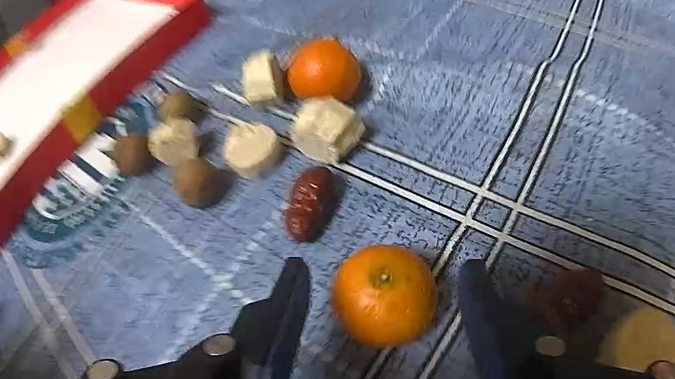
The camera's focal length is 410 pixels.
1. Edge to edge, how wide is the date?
approximately 2.0 cm
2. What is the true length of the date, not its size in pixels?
approximately 3.2 cm
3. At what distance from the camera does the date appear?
approximately 15.3 cm
